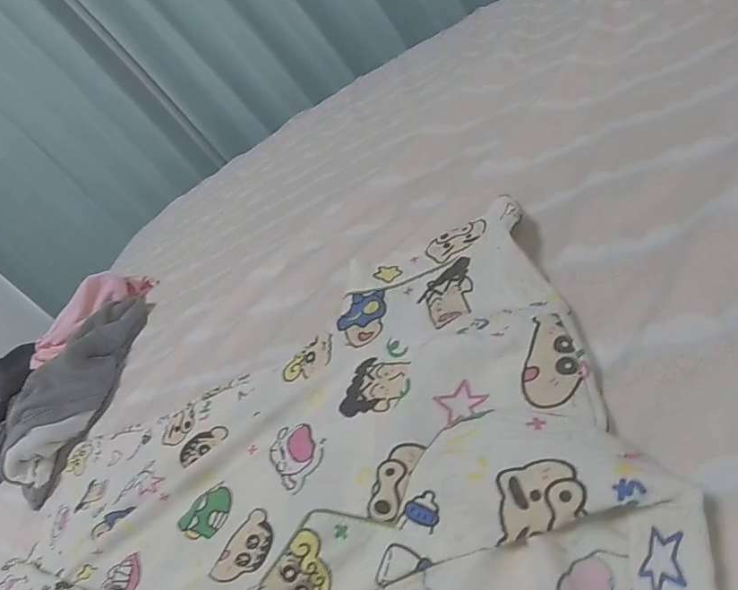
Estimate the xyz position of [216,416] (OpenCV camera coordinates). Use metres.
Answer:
(-0.129, 0.102, 0.371)

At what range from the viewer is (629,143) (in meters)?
0.34

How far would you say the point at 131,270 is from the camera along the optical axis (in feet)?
3.77

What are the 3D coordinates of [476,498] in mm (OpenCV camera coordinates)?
(48, 84, 185)

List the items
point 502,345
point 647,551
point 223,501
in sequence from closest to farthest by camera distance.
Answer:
point 647,551, point 502,345, point 223,501

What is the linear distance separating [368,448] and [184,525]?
0.15 metres

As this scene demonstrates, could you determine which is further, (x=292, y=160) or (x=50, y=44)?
(x=50, y=44)

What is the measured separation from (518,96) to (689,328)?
1.233ft

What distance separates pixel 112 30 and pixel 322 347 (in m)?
1.62

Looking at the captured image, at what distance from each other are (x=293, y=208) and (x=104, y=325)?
1.176 ft

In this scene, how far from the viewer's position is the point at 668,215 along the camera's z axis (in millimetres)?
269

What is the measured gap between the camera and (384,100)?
84.5 centimetres

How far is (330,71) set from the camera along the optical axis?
1.44 m

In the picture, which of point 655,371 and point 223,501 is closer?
point 655,371

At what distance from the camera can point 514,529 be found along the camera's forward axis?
0.17 m

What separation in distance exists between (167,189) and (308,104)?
684 mm

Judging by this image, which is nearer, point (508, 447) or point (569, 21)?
point (508, 447)

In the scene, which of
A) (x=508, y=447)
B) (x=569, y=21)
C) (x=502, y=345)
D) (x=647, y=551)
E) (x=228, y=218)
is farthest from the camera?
(x=228, y=218)

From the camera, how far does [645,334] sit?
8.74 inches

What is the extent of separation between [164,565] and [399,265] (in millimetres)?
296

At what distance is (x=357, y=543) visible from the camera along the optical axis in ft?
0.68

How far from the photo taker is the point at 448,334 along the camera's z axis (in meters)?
0.26

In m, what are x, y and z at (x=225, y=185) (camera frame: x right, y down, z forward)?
(-0.358, -0.289, 1.161)
